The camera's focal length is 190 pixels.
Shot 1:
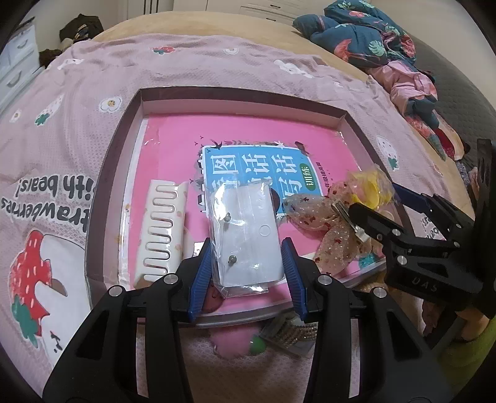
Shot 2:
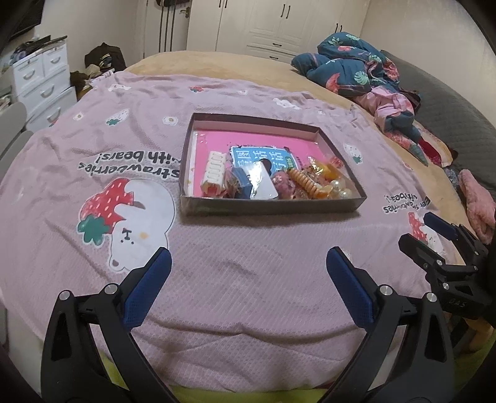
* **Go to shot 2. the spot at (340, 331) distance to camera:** 16.7 centimeters.
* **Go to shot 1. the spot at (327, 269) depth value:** 14.2 centimeters.
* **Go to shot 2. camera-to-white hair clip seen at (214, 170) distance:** 25.5 centimeters.
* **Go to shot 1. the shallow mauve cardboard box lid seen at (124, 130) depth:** 14.7 centimeters.
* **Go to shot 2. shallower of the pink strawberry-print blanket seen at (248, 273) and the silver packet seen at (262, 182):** The pink strawberry-print blanket.
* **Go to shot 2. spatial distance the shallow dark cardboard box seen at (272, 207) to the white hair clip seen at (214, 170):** 9.4 centimeters.
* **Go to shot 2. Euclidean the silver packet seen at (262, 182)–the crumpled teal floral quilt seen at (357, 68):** 116.2 centimeters.
